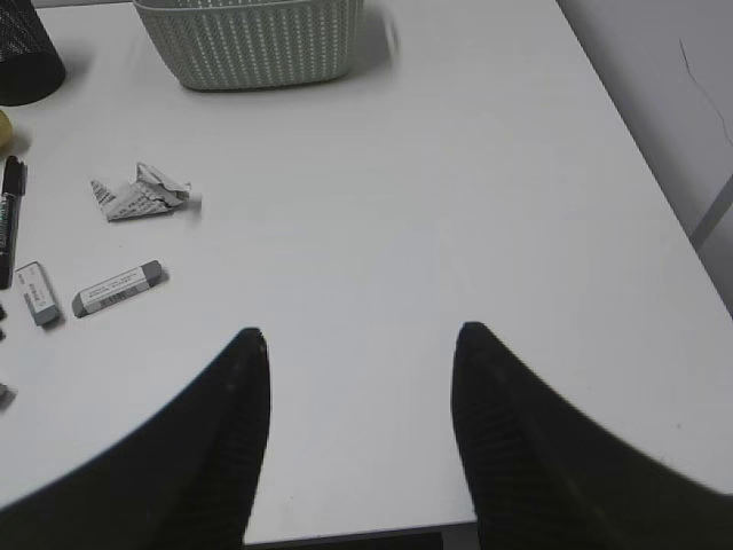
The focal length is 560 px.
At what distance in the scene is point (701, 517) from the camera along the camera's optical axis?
5.8 centimetres

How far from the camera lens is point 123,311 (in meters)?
0.39

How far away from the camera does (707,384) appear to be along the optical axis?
1.152 feet

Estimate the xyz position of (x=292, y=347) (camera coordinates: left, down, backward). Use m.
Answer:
(0.050, 0.062, -0.369)

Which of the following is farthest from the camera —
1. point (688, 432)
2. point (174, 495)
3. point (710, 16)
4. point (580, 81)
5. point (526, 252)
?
point (580, 81)

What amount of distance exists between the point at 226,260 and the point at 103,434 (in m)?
0.14

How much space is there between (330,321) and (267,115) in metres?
0.23

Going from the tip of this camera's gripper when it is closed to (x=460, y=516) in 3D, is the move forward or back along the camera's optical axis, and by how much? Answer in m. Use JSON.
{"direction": "forward", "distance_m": 0.187}

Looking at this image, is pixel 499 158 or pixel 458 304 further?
pixel 499 158

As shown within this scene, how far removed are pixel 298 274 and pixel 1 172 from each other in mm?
277

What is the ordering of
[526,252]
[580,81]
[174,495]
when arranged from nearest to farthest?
[174,495]
[526,252]
[580,81]

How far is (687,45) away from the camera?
0.48 m

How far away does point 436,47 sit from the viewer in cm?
57.1

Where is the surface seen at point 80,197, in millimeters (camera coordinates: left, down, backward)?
(231, -45, -454)

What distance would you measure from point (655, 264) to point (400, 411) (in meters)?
0.21

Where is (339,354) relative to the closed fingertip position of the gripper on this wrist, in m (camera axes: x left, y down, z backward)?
(0.018, 0.041, -0.245)

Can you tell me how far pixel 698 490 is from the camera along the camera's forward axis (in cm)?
6.5

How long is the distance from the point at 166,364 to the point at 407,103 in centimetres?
30.9

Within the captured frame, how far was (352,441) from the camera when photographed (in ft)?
1.09

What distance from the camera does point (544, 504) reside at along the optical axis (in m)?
0.07

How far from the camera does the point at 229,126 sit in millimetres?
503

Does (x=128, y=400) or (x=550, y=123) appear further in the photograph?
(x=550, y=123)

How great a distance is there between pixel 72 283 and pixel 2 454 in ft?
0.40

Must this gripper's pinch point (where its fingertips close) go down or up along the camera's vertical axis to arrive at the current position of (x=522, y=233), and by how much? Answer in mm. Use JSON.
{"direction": "up", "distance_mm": 41}

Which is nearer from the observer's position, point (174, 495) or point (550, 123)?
point (174, 495)

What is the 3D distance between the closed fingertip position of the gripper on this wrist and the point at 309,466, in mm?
228

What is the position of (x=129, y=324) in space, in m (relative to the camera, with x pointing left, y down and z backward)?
(0.161, 0.048, -0.382)
